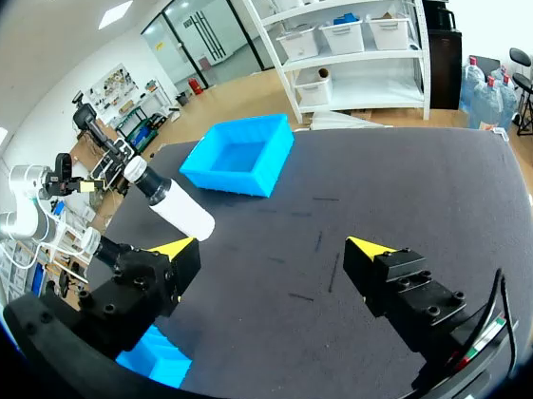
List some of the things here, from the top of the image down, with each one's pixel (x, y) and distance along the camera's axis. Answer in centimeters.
- white plastic bin: [389, 34], 88.7 cm
- white plastic bin: [344, 38], 104.6 cm
- white plastic bin: [299, 43], 123.6 cm
- white metal shelf: [371, 52], 103.4 cm
- white plastic bin: [314, 89], 147.7 cm
- white metal shelf: [375, 92], 141.8 cm
- blue plastic tray: [248, 156], 47.8 cm
- white bottle: [164, 196], 27.9 cm

